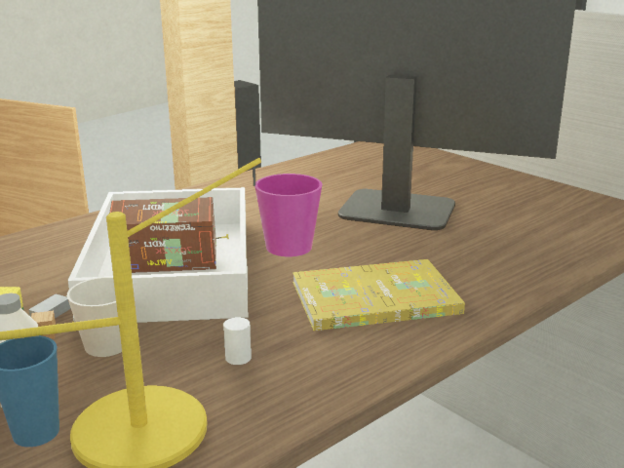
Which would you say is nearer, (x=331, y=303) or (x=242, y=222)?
(x=331, y=303)

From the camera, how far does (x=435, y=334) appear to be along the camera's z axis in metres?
1.099

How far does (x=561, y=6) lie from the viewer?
131.0 centimetres

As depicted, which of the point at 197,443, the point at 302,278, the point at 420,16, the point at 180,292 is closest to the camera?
the point at 197,443

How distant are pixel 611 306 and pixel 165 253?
103.4 centimetres

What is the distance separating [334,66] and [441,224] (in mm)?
374

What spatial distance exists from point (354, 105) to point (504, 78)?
0.968ft

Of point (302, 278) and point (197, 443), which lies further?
point (302, 278)

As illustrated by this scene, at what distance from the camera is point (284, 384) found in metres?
0.985

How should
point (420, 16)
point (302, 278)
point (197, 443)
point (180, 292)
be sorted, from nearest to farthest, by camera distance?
point (197, 443) → point (180, 292) → point (302, 278) → point (420, 16)

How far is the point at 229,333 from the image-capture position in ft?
3.316

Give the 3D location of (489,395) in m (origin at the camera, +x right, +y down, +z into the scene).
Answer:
(0.488, 0.442, 2.057)

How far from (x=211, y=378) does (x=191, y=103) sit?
1623 mm

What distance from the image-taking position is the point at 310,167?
182.6 centimetres

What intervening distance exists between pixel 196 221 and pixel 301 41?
1.566 feet

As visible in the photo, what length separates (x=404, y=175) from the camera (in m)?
1.492

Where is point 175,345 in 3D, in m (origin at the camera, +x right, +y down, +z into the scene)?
(-0.195, 0.160, 1.074)

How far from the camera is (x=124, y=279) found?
31.68 inches

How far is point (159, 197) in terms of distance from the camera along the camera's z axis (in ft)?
4.760

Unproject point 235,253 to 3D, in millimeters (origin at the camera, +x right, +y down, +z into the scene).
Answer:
(-138, 36, 1355)

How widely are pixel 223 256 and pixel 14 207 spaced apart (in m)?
1.375

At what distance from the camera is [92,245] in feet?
4.050

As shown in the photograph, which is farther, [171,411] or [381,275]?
[381,275]
